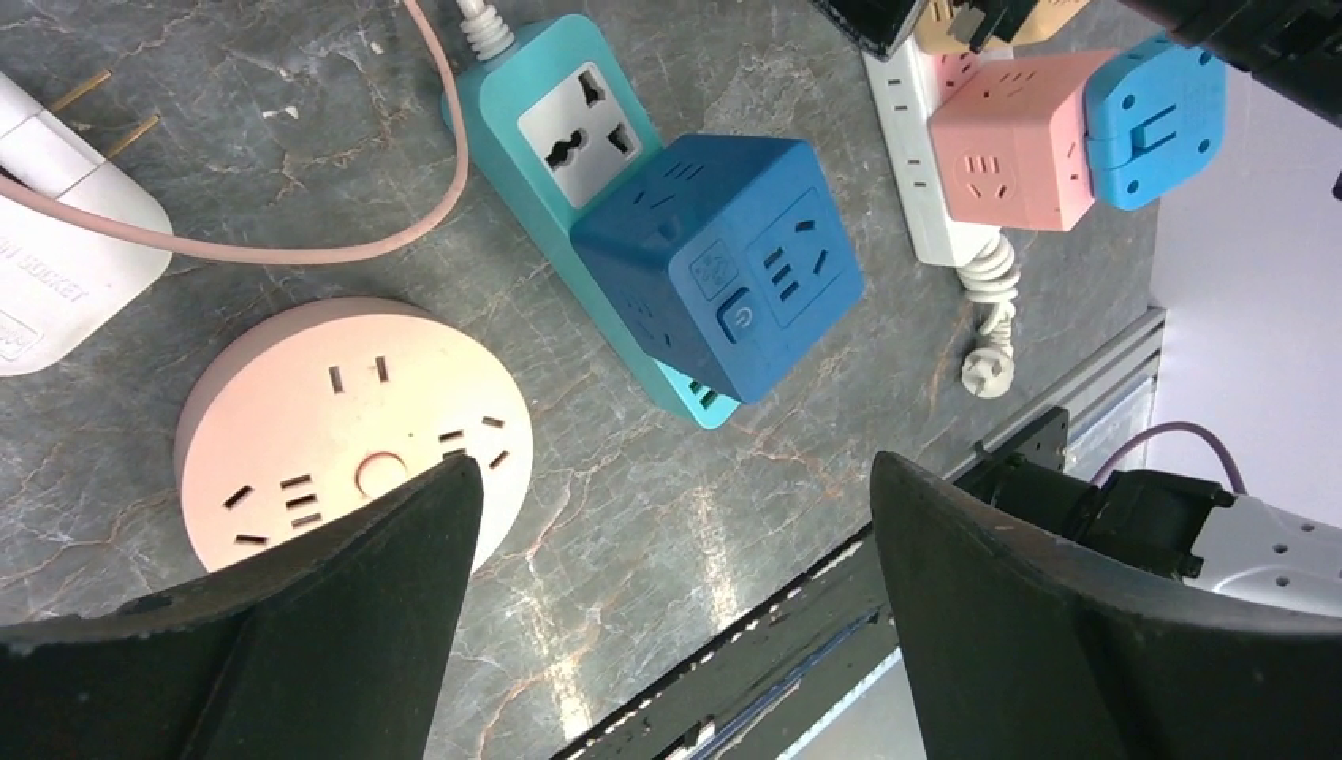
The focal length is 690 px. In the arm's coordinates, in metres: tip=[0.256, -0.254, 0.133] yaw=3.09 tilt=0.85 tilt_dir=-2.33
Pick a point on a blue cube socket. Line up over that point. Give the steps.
Blue cube socket: at (714, 249)
Going straight down, the gripper lands at: (499, 377)
Offset right in the picture ≈ 0.038 m
Offset up in the picture ≈ 0.043 m
Picture right, in the arm's axes = (cos(yaw), sin(yaw)) = (cos(3.09), sin(3.09)) = (-0.999, 0.052)
Picture up, in the arm's axes = (-sin(yaw), cos(yaw)) = (-0.052, -0.999)
Move = offset right · picture right + offset up · picture up = 0.038 · (-0.999, 0.052) + 0.043 · (-0.052, -0.999) = (-0.040, -0.041) m
Target = tip + move = (0.256, -0.254) + (-0.040, -0.041) = (0.216, -0.295) m
Distance to move = √((-0.040)² + (-0.041)²) = 0.057 m
Lined up to begin with (within 0.02 m)? 0.057 ≥ 0.02, so no
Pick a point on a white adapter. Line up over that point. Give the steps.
White adapter: at (76, 273)
Going straight down, the gripper lands at: (499, 377)
Offset right in the picture ≈ -0.099 m
Offset up in the picture ≈ 0.040 m
Picture right, in the arm's axes = (cos(yaw), sin(yaw)) = (cos(3.09), sin(3.09)) = (-0.999, 0.052)
Picture up, in the arm's axes = (-sin(yaw), cos(yaw)) = (-0.052, -0.999)
Move = offset right · picture right + offset up · picture up = -0.099 · (-0.999, 0.052) + 0.040 · (-0.052, -0.999) = (0.097, -0.045) m
Target = tip + move = (0.256, -0.254) + (0.097, -0.045) = (0.353, -0.299) m
Distance to move = √(0.097² + (-0.045)²) = 0.107 m
Lined up to begin with (within 0.02 m)? 0.107 ≥ 0.02, so no
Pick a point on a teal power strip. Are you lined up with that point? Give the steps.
Teal power strip: at (561, 46)
Going straight down, the gripper lands at: (499, 377)
Offset right in the picture ≈ 0.025 m
Offset up in the picture ≈ 0.100 m
Picture right, in the arm's axes = (cos(yaw), sin(yaw)) = (cos(3.09), sin(3.09)) = (-0.999, 0.052)
Picture up, in the arm's axes = (-sin(yaw), cos(yaw)) = (-0.052, -0.999)
Move = offset right · picture right + offset up · picture up = 0.025 · (-0.999, 0.052) + 0.100 · (-0.052, -0.999) = (-0.030, -0.099) m
Target = tip + move = (0.256, -0.254) + (-0.030, -0.099) = (0.226, -0.353) m
Distance to move = √((-0.030)² + (-0.099)²) = 0.103 m
Lined up (within 0.02 m)? 0.103 ≥ 0.02, so no
